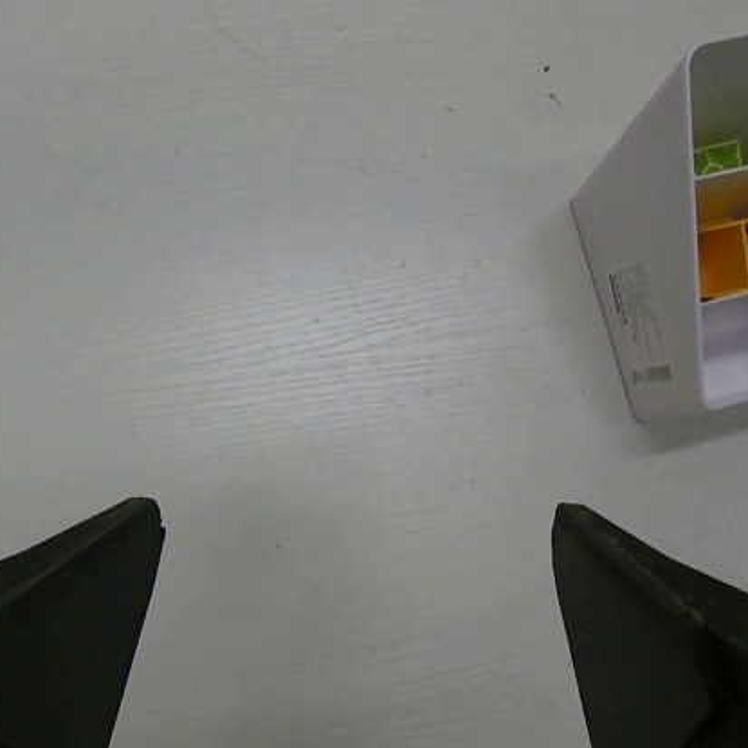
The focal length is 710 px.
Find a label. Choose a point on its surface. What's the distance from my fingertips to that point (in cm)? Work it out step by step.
Where the fingertips would meet: at (352, 519), depth ≈ 14.9 cm
Label: at (633, 296), depth ≈ 36.6 cm
Forward = object depth - fingertip depth = 36.6 - 14.9 = 21.7 cm
Right of the fingertips ≈ 13.8 cm
Down from the fingertips ≈ -9.1 cm
Distance = √(forward² + right² + down²) = √(21.7² + 13.8² + (-9.1)²) = 27.3 cm
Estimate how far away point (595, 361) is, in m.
0.407
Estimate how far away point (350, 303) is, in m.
0.395
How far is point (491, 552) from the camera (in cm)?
39.0
